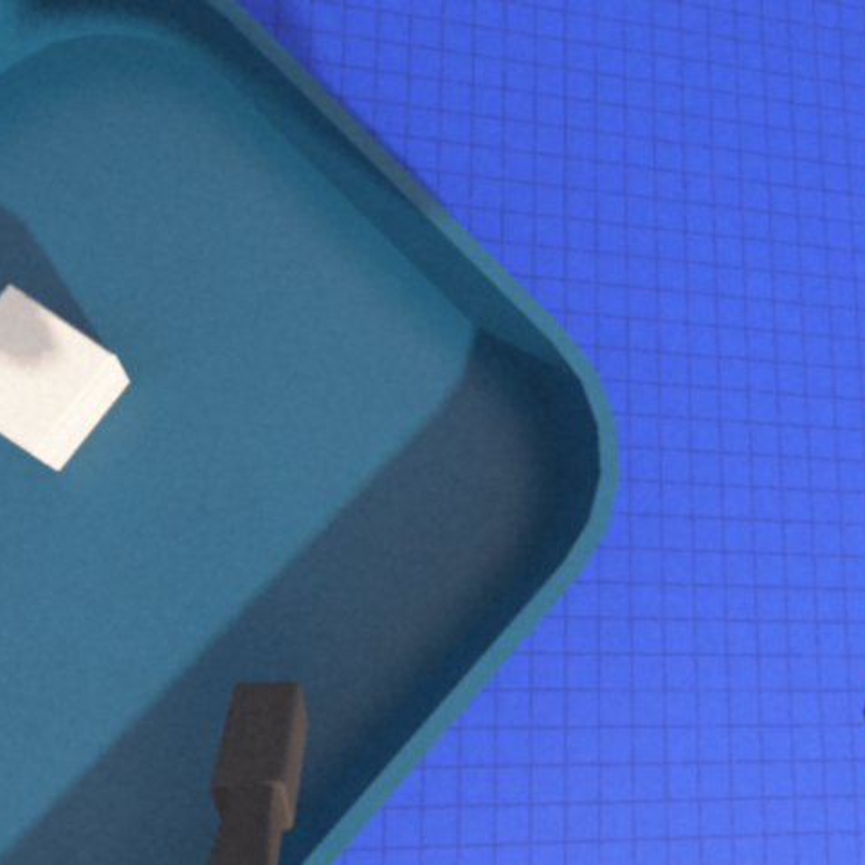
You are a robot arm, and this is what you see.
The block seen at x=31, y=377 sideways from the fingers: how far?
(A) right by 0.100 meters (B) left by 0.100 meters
B
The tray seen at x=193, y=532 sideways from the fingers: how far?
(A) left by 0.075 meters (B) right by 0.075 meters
A
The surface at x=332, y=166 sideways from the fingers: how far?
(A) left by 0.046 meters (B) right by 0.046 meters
A
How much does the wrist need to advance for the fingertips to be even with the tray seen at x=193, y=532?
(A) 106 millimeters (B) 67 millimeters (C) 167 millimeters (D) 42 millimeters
B
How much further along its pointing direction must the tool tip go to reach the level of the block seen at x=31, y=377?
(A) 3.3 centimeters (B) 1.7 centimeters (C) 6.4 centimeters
C
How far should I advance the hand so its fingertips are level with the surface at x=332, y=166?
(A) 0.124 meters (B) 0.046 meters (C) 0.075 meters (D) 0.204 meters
A
